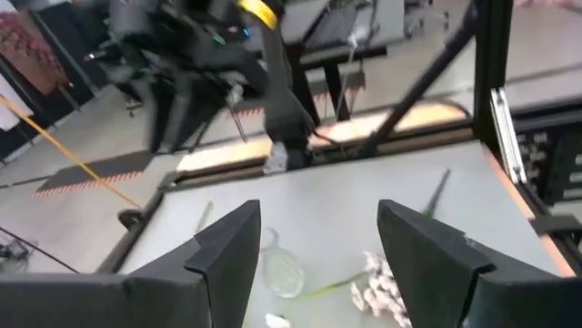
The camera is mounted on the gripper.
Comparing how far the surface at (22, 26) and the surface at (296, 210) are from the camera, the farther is the surface at (22, 26).
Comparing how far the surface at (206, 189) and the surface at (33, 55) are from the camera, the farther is the surface at (33, 55).
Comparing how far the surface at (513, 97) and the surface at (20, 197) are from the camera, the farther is the surface at (20, 197).
